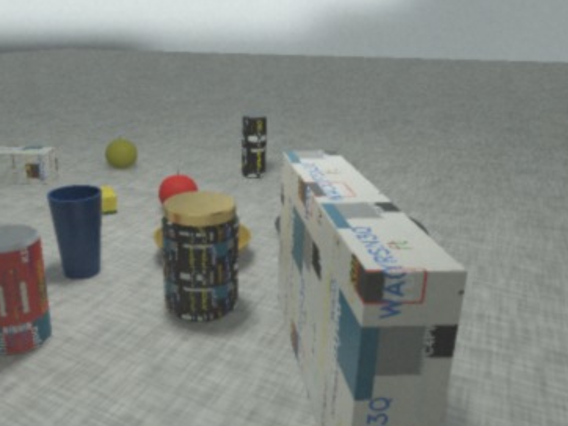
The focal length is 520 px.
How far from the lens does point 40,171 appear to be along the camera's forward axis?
40.26 inches

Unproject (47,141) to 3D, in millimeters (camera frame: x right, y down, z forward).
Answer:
(-675, -204, 1400)

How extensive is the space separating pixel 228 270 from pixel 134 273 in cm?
18.1

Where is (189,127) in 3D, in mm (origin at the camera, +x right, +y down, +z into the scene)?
(-308, -277, 1639)

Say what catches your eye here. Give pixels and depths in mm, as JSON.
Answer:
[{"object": "box", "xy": [367, 329], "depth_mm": 326}, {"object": "can", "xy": [11, 288], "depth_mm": 477}, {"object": "jar", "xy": [200, 256], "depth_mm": 552}]

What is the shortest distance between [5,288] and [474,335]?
0.49 m

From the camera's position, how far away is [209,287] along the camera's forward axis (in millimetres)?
568

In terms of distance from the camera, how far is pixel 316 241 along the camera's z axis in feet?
1.44

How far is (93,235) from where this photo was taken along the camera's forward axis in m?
0.65

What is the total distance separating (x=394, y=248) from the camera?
0.35 m

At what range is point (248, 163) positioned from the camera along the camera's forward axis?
1113 mm

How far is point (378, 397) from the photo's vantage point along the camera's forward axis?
1.135 ft

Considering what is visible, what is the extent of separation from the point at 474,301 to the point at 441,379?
35.0cm

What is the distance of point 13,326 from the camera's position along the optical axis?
490 millimetres
